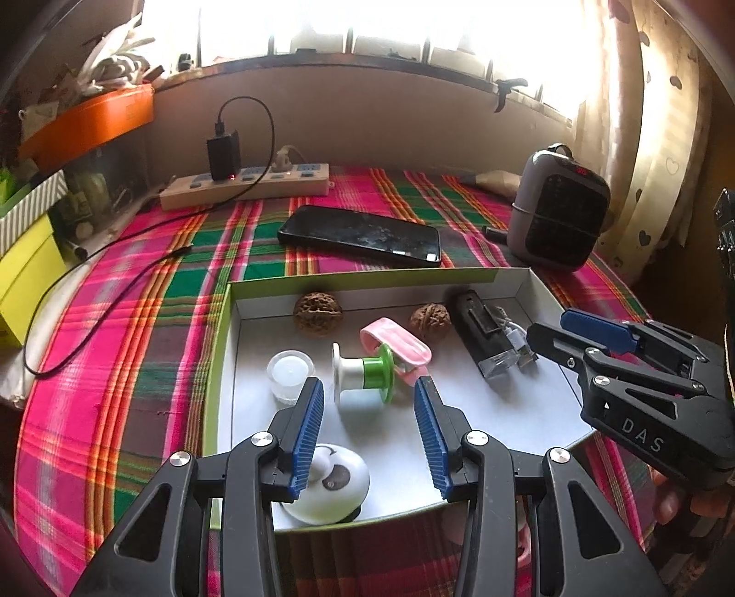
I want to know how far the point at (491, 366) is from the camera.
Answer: 16.8 centimeters
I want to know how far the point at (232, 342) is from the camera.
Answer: 16.3 centimeters
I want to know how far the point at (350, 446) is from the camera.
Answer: 13.9 centimeters
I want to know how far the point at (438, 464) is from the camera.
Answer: 7.6 centimeters
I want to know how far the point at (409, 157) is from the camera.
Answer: 47.5 centimeters
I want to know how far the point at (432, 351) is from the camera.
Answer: 18.9 centimeters
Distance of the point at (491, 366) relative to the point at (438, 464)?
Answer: 10.9 centimeters
